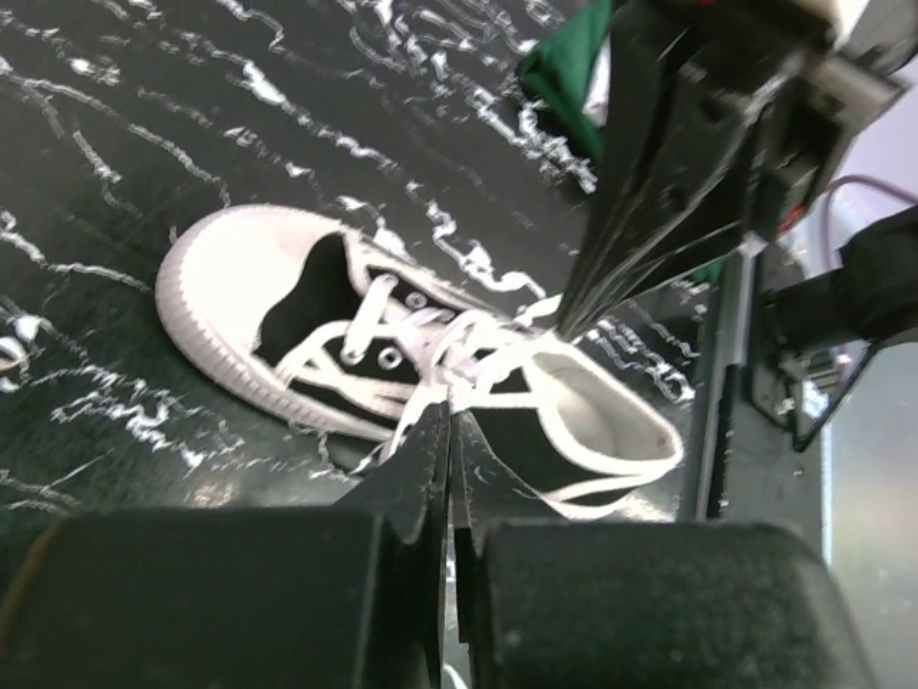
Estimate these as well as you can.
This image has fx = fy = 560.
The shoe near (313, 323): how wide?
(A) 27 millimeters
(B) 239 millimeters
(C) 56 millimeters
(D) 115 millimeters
(D)
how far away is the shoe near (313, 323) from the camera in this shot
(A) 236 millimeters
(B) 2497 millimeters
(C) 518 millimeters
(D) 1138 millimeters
(A)
